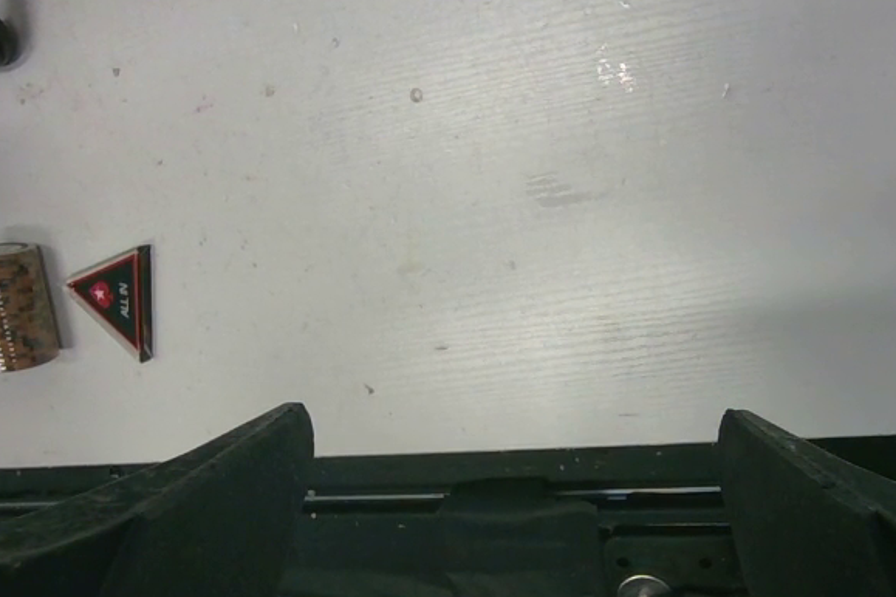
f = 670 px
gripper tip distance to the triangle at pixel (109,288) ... 13.1 inches
